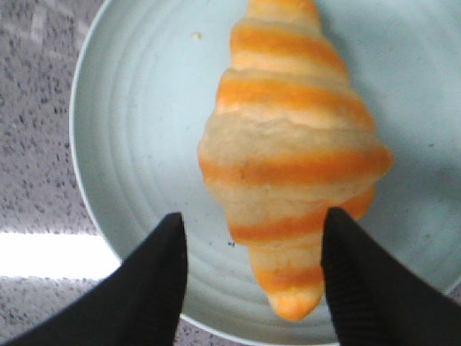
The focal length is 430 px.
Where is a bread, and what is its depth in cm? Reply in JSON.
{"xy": [290, 149], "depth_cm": 17.1}
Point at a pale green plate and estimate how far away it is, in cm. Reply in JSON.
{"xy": [418, 41], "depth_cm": 22.4}
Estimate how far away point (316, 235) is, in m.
0.180
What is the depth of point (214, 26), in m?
0.223
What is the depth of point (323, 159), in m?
0.172
